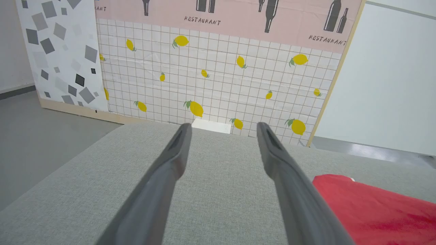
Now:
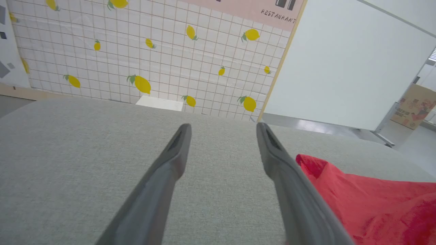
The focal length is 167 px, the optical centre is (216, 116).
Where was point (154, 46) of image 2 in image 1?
[208, 75]
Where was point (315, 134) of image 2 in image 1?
[380, 162]
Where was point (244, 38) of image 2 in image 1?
[291, 63]
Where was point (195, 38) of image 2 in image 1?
[244, 66]
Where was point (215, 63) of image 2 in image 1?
[262, 87]
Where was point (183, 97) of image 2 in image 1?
[231, 120]
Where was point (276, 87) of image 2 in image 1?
[326, 109]
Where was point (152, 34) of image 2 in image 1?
[206, 66]
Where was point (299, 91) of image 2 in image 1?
[354, 112]
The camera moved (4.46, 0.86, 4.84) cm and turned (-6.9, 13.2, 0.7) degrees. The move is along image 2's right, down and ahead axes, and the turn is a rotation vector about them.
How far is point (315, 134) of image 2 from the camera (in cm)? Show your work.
Same point in image 1: (380, 162)
Lens distortion: too large to triangulate
Estimated depth ~ 47.6 cm
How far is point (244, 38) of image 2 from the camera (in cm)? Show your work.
Same point in image 1: (291, 63)
Lens distortion: small
Without the rotation = (291, 63) rotated by (6.9, -13.2, -0.7) degrees = (250, 44)
Parallax in x = 250 - 244 = 6 px, too small to triangulate
Estimated depth ~ 78.8 cm
